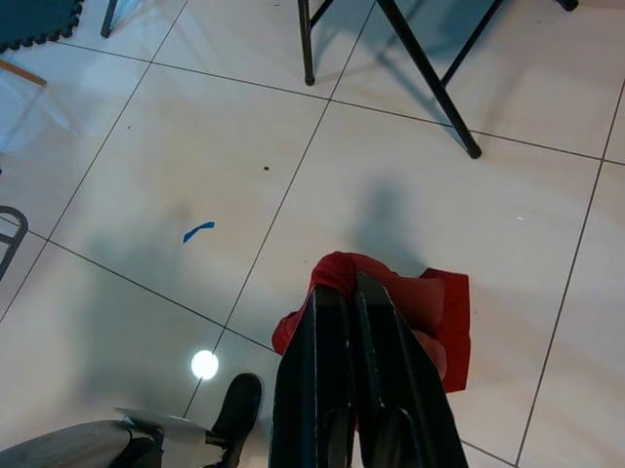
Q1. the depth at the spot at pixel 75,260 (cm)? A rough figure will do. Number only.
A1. 96

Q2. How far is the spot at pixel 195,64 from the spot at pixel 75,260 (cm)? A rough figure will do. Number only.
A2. 59

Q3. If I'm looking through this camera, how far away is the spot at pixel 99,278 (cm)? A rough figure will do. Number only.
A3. 92

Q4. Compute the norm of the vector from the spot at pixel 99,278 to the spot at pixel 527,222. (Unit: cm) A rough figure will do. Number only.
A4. 93

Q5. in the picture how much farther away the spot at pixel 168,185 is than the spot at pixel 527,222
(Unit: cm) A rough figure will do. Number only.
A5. 24

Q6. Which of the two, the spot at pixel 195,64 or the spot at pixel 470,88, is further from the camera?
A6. spot at pixel 195,64

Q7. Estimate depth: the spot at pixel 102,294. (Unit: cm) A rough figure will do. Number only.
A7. 91

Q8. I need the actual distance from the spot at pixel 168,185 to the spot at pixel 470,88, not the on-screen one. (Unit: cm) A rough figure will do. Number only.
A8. 72

